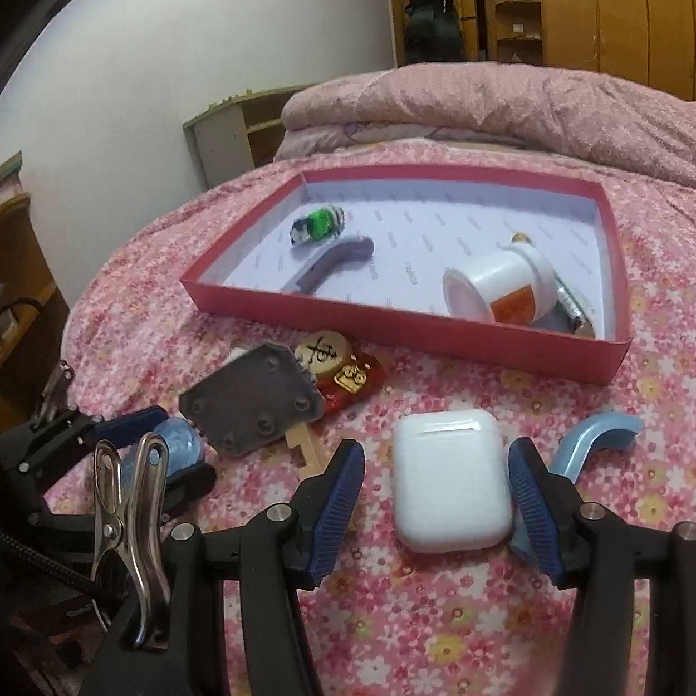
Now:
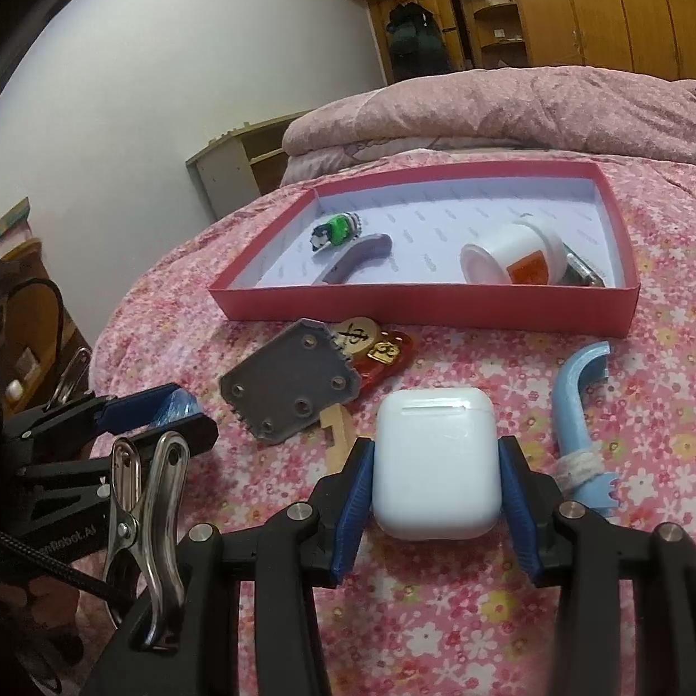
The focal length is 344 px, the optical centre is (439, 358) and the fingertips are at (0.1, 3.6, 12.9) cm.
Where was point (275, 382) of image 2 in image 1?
[236, 398]
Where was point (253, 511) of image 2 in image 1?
[212, 524]
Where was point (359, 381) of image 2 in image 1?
[323, 404]
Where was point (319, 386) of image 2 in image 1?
[282, 405]
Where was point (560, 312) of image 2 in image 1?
[543, 355]
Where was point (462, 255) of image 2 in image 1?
[446, 278]
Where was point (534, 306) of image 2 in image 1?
[515, 346]
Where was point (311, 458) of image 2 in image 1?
[270, 479]
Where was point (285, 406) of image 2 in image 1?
[248, 422]
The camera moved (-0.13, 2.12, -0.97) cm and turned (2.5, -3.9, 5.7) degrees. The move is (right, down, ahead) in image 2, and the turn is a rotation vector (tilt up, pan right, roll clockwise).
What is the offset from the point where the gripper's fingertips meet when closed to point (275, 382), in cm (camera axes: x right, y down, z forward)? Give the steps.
Same point in image 1: (236, 398)
Lens distortion: too large to triangulate
Depth ≈ 14.4 cm
Right of the camera ≈ -7.5 cm
Down from the camera ≈ 1.1 cm
From the fingertips = (right, down, depth) - fingertips = (-7.5, 1.1, 14.4) - (0.1, 3.6, 12.9) = (-7.6, -2.5, 1.5) cm
Between the fingers? no
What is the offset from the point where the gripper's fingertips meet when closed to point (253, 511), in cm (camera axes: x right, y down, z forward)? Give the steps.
Same point in image 1: (212, 524)
Lens distortion: too large to triangulate
Depth ≈ 13.3 cm
Right of the camera ≈ -8.8 cm
Down from the camera ≈ 7.2 cm
From the fingertips = (right, down, depth) - fingertips = (-8.8, 7.2, 13.3) - (0.1, 3.6, 12.9) = (-8.9, 3.6, 0.4) cm
Between the fingers? no
